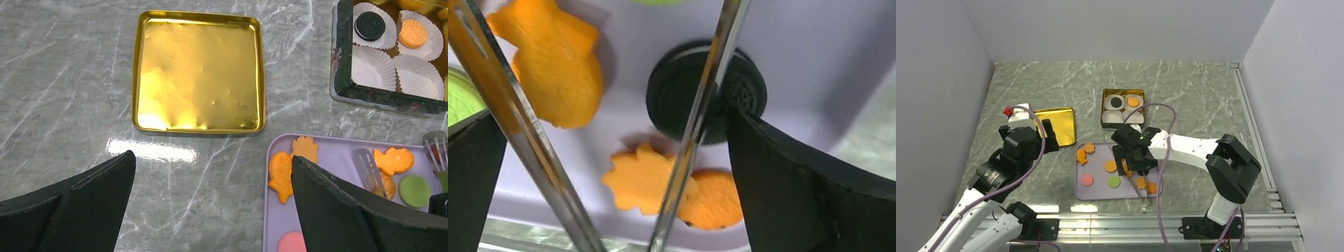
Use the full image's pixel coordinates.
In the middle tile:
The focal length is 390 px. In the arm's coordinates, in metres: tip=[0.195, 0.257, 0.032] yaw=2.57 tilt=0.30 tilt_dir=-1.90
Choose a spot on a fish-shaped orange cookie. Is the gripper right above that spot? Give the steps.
Fish-shaped orange cookie: pixel (552, 63)
Where the gripper would land: (619, 90)
Error right in the image ≈ -0.021 m
Error up in the image ≈ 0.022 m
Image right, in the arm's axes = (cos(yaw), sin(yaw)) = (cos(2.57), sin(2.57)) = (-0.841, 0.541)
Image up, in the arm's axes = (-sin(yaw), cos(yaw)) = (-0.541, -0.841)
Move = error right * image right + error up * image up = -0.021 * (-0.841, 0.541) + 0.022 * (-0.541, -0.841) = (0.006, -0.030) m
New position = tip + move = (0.195, 0.257) + (0.006, -0.030) = (0.201, 0.227) m
Length of the move = sqrt(0.006^2 + (-0.030)^2) = 0.031 m
Lined up (within 0.02 m)? 0.031 >= 0.02, so no
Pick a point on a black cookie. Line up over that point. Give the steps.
Black cookie: pixel (686, 92)
Where the gripper would land: (619, 90)
Error right in the image ≈ 0.027 m
Error up in the image ≈ 0.009 m
Image right, in the arm's axes = (cos(yaw), sin(yaw)) = (cos(2.57), sin(2.57)) = (-0.841, 0.541)
Image up, in the arm's axes = (-sin(yaw), cos(yaw)) = (-0.541, -0.841)
Move = error right * image right + error up * image up = 0.027 * (-0.841, 0.541) + 0.009 * (-0.541, -0.841) = (-0.028, 0.007) m
New position = tip + move = (0.195, 0.257) + (-0.028, 0.007) = (0.167, 0.264) m
Length of the move = sqrt((-0.028)^2 + 0.007^2) = 0.029 m
Already lined up (within 0.02 m)? 0.029 >= 0.02, so no
